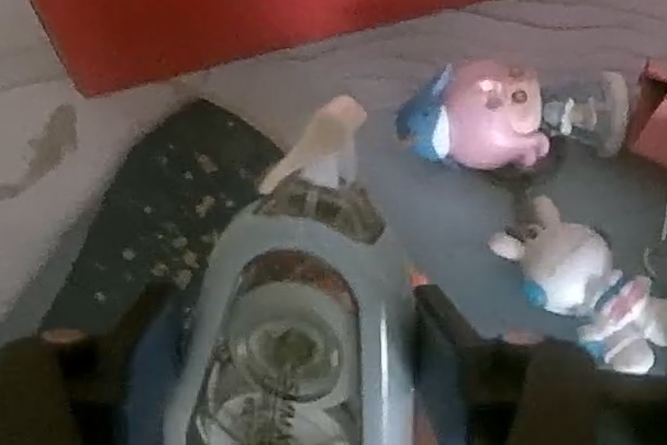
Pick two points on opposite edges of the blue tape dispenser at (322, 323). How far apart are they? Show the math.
Real size ~ 3.2 cm
Edges: (190, 323), (410, 323)
Size in the image = 410 - 190 = 220 px
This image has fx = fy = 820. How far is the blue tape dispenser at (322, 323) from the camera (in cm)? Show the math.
Depth = focal length * real size / size in the image = 820 * 3.2 / 220 = 11.9 cm
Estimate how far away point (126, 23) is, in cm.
28.9
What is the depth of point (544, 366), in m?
0.09
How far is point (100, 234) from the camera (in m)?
0.27
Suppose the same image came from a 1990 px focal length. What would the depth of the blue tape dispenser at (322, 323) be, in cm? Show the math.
Depth = focal length * real size / size in the image = 1990 * 3.2 / 220 = 28.9 cm
